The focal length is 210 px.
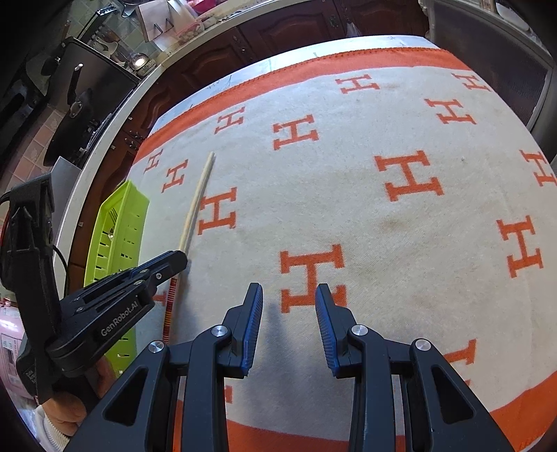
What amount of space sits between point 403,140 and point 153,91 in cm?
85.9

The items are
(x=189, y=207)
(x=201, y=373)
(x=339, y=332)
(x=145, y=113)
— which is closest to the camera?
(x=201, y=373)

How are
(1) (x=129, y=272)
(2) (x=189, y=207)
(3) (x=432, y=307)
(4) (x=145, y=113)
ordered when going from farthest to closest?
(4) (x=145, y=113)
(2) (x=189, y=207)
(1) (x=129, y=272)
(3) (x=432, y=307)

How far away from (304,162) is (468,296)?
17.0 cm

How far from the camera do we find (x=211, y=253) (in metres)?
0.186

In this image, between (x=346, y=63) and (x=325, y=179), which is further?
(x=346, y=63)

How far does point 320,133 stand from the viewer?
18.8 centimetres

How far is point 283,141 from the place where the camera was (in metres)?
0.202

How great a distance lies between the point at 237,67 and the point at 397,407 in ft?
3.339

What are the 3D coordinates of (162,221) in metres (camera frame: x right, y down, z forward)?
(-0.157, -0.022, 0.235)

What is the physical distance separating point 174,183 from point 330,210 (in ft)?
0.704

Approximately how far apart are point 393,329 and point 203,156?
27.6 cm

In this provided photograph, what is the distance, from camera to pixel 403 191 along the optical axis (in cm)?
14.1

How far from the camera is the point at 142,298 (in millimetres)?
109

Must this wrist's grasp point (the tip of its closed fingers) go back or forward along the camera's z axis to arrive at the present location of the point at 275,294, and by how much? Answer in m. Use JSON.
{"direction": "forward", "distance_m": 0.022}

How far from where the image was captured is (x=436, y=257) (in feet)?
0.388

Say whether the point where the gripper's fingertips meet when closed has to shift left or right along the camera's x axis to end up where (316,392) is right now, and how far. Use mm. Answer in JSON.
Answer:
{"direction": "right", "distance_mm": 18}

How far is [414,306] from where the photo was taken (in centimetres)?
11.4

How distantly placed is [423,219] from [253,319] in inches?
5.03

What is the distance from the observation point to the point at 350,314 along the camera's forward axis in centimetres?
9.1

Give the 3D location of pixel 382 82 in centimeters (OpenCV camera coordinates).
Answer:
(11.4, -18.9, 18.8)

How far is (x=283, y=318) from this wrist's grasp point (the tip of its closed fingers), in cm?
2.4

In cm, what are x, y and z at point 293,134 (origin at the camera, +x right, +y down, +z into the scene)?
(0.6, -10.7, 20.1)

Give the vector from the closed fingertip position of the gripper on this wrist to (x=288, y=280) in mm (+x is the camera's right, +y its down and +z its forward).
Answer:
(-1, -7, 22)

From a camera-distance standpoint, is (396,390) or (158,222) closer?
(396,390)

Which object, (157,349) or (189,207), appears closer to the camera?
(157,349)

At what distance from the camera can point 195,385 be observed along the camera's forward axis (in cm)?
4.9
